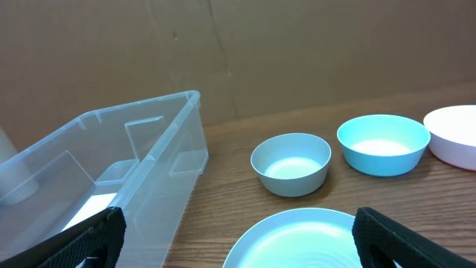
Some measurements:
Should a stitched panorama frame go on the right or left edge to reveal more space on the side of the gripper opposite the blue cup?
Left.
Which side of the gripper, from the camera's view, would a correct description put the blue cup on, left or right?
Right.
